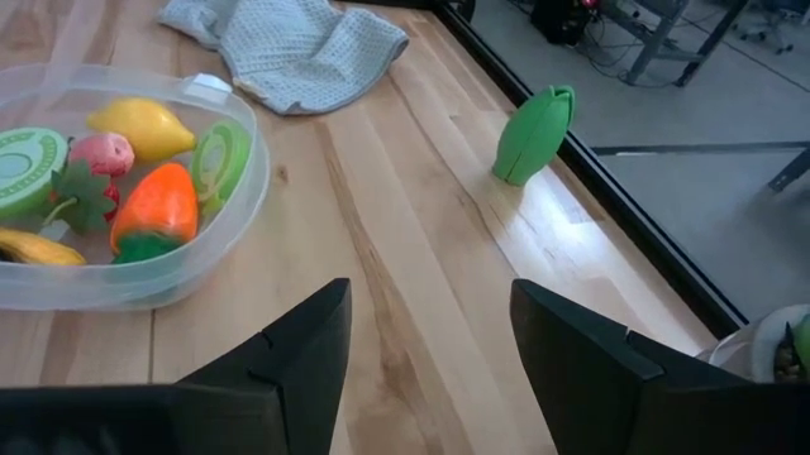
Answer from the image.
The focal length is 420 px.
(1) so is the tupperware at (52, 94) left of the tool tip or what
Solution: Yes.
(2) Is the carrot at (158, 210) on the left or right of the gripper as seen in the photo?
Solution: I'm going with left.
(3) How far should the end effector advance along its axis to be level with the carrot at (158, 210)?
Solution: 0.108 metres or so.
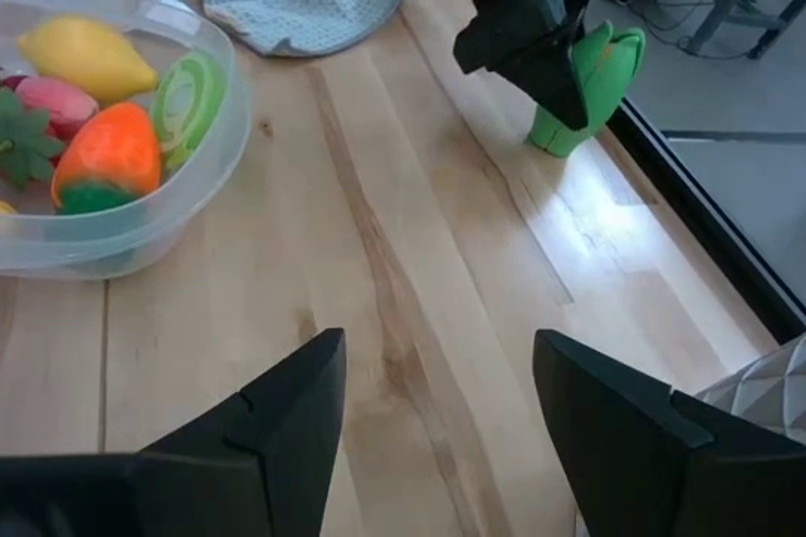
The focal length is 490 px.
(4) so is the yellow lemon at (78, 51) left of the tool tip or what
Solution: Yes.
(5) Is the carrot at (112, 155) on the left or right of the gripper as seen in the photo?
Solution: I'm going with left.
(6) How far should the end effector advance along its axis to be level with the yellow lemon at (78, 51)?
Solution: 0.171 metres or so.
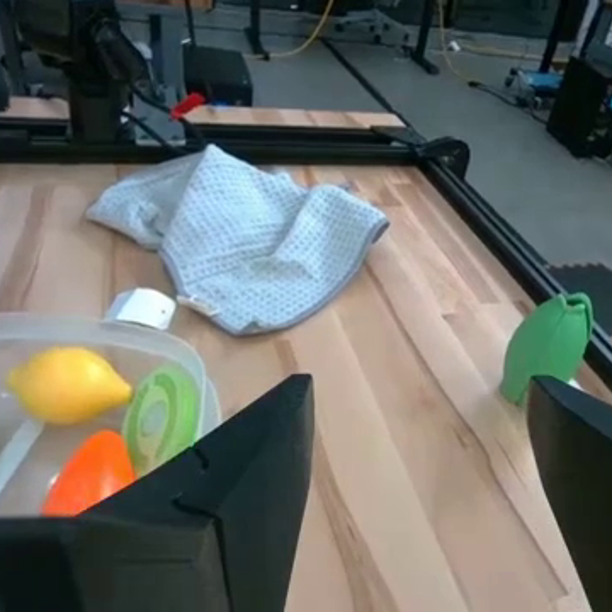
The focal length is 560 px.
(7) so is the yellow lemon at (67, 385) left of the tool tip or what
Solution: Yes.
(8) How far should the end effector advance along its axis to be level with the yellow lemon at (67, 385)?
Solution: 0.168 metres or so.
